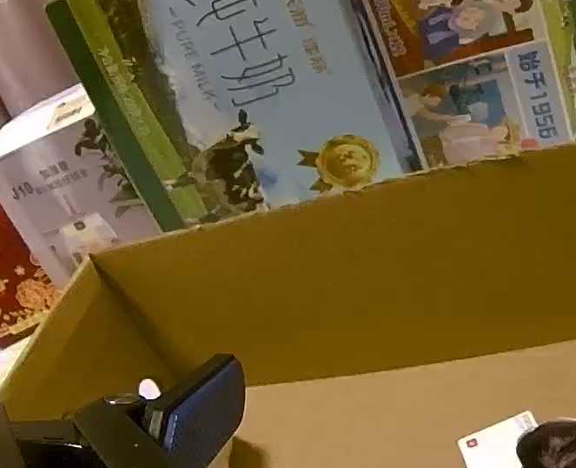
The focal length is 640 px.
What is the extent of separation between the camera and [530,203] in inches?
11.66

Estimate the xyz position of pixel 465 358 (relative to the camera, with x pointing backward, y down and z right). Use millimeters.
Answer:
(-371, 75, 103)

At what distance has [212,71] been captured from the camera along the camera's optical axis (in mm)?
454

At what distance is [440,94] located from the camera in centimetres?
48.5

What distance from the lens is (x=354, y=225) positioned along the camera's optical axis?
33.1 centimetres

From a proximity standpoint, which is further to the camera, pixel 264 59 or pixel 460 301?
pixel 264 59

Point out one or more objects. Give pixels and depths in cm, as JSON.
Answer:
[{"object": "cardboard box", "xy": [389, 284], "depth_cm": 34.8}]

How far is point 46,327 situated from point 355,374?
0.190m

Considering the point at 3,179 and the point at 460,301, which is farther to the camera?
the point at 3,179

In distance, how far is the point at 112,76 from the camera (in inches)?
18.24

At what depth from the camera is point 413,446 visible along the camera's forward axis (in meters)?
0.340

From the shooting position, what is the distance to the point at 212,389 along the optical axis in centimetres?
11.8

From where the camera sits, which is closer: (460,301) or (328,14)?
(460,301)

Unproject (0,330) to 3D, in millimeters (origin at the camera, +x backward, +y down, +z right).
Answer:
(-621, 99, -300)

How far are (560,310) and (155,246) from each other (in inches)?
9.14

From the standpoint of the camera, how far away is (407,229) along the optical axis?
324 millimetres

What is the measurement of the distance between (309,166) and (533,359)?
22.6 centimetres

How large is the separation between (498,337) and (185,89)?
27.7 cm
